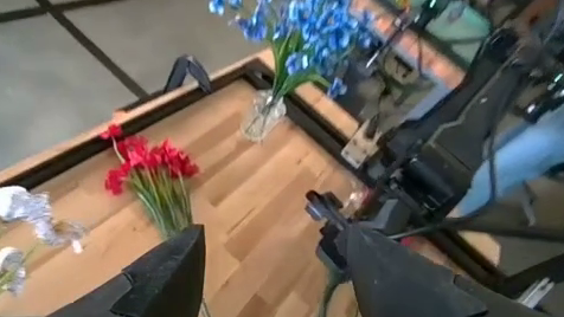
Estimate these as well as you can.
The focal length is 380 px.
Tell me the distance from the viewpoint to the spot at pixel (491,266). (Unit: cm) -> 87.1 centimeters
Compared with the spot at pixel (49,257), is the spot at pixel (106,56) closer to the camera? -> no
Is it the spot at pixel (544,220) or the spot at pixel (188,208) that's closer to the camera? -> the spot at pixel (188,208)
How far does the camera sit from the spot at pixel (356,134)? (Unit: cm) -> 93.5 centimeters
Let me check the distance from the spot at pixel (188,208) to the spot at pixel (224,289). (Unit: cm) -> 13.8 centimeters
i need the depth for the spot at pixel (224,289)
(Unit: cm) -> 53.8 centimeters
